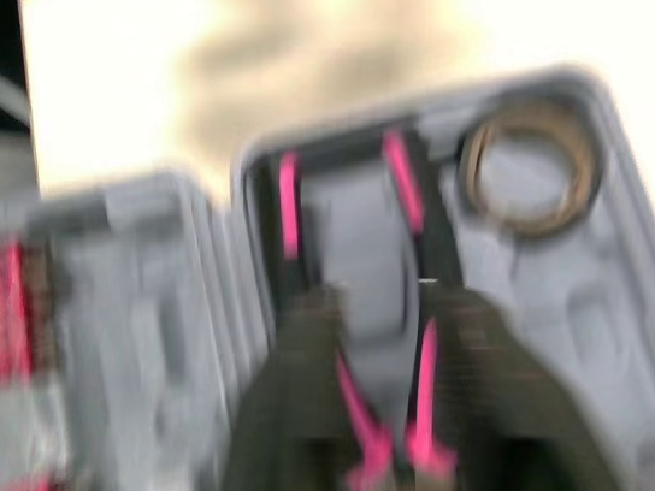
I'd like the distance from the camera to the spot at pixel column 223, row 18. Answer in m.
Close to 0.183 m.
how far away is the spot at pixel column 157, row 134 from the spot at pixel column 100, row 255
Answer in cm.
approx 4.9 cm
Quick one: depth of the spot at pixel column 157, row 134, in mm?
Approximately 179 mm.
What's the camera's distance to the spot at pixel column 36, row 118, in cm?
Estimated at 18.9 cm.
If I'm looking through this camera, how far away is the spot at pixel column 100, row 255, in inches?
Maybe 6.7 in.
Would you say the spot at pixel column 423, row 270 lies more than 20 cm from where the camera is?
no
